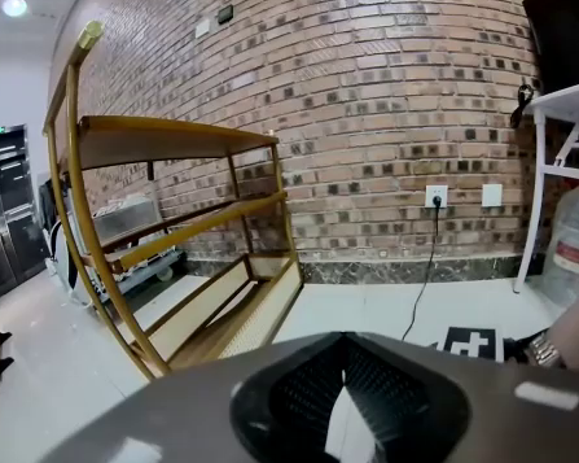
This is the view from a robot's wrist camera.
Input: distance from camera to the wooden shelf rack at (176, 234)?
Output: 37.7 cm
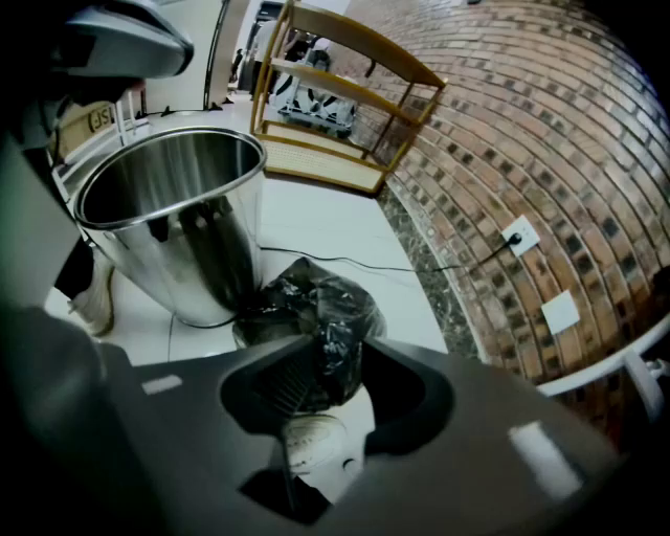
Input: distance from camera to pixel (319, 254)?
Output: 49.7 cm
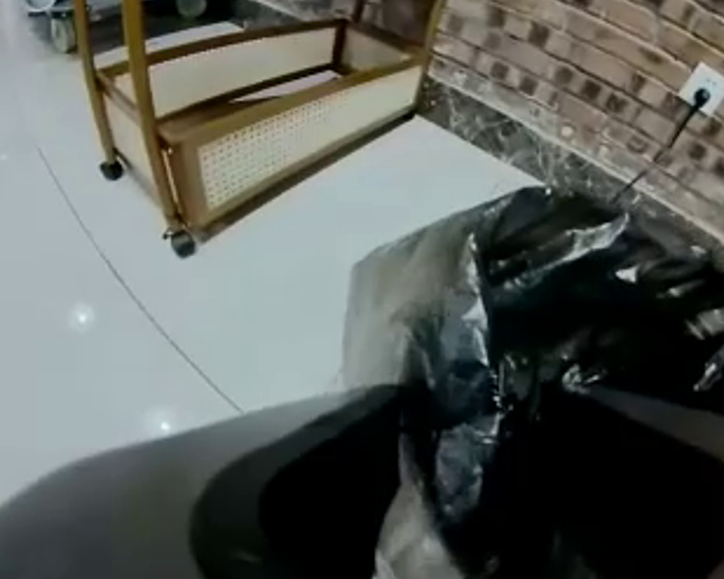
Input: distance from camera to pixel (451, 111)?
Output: 81.7 cm
